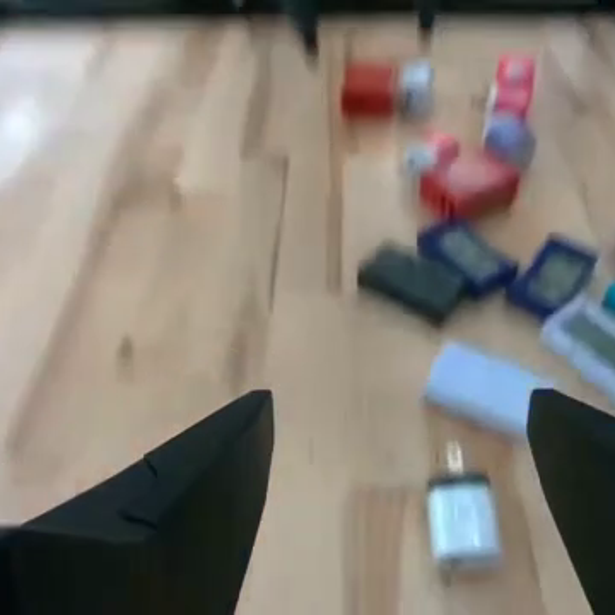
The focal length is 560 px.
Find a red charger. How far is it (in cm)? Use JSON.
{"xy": [472, 187], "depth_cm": 38.4}
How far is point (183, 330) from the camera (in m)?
0.337
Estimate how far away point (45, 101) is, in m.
0.519
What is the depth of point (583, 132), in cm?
47.9
